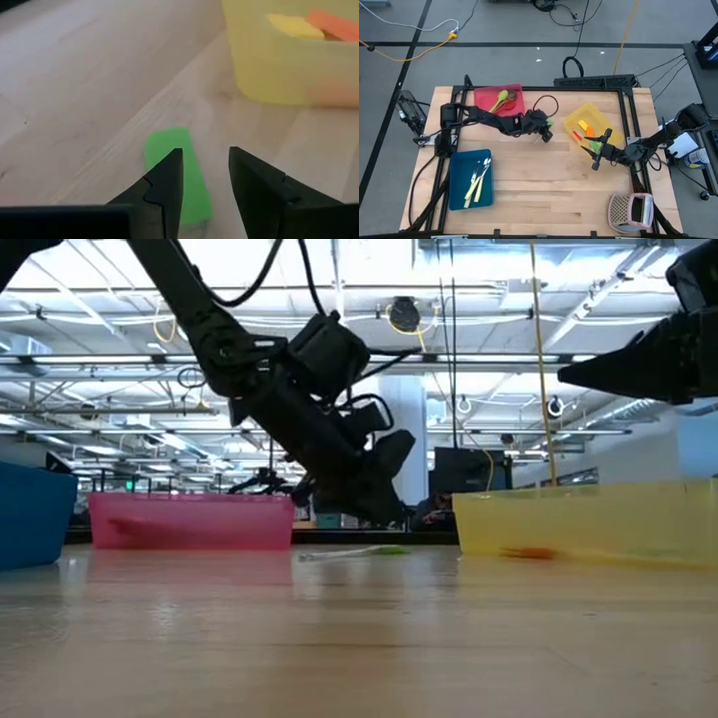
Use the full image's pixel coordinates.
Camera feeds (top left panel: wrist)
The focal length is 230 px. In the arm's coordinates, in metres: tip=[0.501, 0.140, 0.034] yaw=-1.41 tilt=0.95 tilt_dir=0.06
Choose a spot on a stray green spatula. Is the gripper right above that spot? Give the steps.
Stray green spatula: at (194, 186)
Going straight down, the gripper lands at: (192, 178)
Error right in the image ≈ 0.000 m
Error up in the image ≈ -0.005 m
Image right, in the arm's axes = (cos(yaw), sin(yaw)) = (cos(-1.41), sin(-1.41)) = (0.160, -0.987)
Image up, in the arm's axes = (-sin(yaw), cos(yaw)) = (0.987, 0.160)
Move = error right * image right + error up * image up = 0.000 * (0.160, -0.987) + (-0.005) * (0.987, 0.160) = (-0.005, -0.001) m
Goal = tip + move = (0.501, 0.140) + (-0.005, -0.001) = (0.496, 0.139) m
Length of the move = sqrt((-0.005)^2 + (-0.001)^2) = 0.005 m
Lined up (within 0.02 m)? 0.005 < 0.02, so yes
